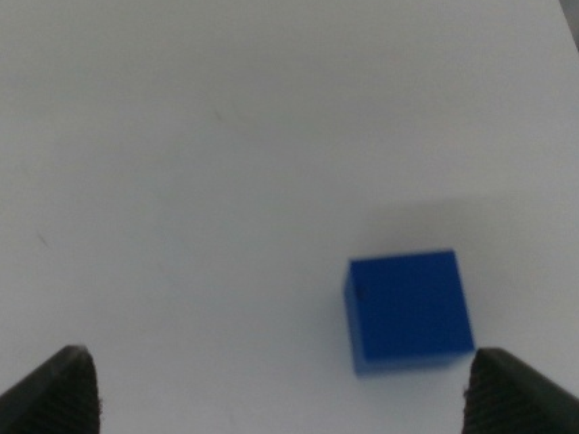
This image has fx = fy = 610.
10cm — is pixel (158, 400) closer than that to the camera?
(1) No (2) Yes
1
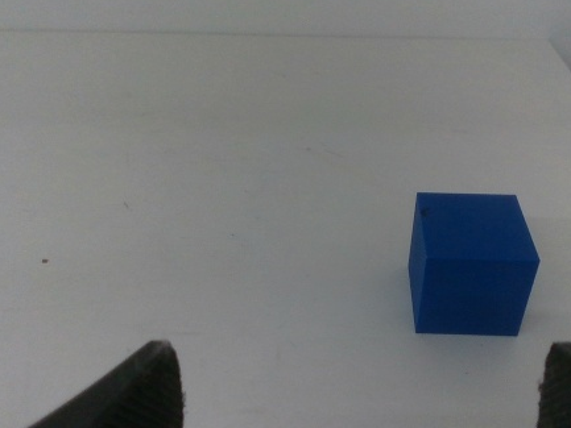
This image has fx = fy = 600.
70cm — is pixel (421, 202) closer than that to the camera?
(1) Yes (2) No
1
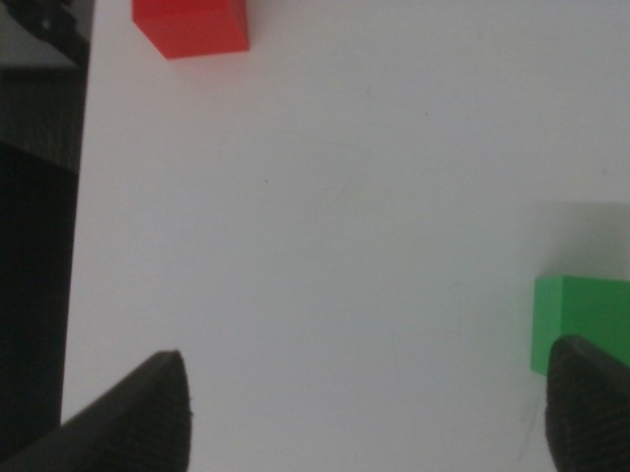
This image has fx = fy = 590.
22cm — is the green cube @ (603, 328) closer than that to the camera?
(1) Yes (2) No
2
